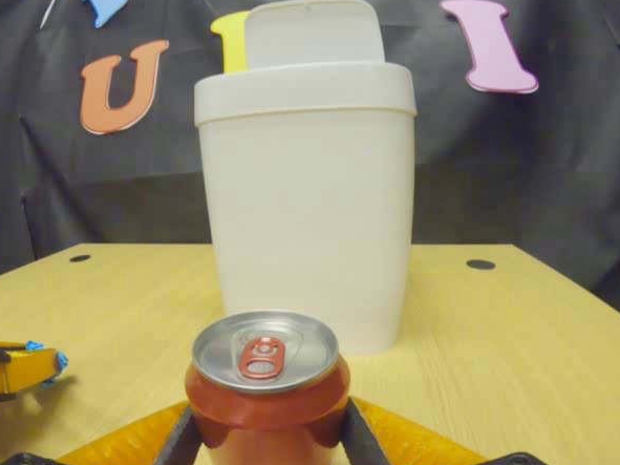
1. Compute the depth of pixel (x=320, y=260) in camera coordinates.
I'd estimate 29.8cm.
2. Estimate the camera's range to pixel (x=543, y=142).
Around 56.6cm.
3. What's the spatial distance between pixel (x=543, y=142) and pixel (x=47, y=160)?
Roughly 133.2cm.
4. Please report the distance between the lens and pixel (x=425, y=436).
9.7cm from the camera.
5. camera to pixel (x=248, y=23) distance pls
Looks like 40.4cm.
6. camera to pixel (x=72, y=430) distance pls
Depth: 17.0cm.
